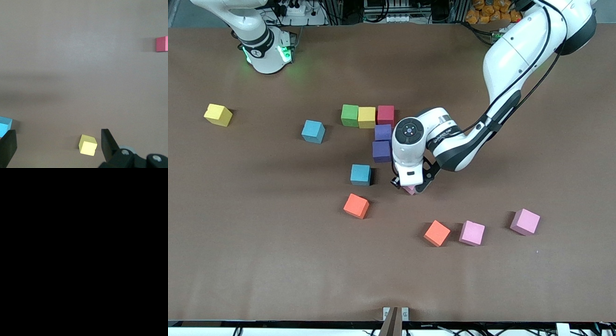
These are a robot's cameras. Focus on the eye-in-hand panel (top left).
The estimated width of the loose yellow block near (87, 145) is eight centimetres.
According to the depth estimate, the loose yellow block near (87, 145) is sixty-two centimetres from the camera.
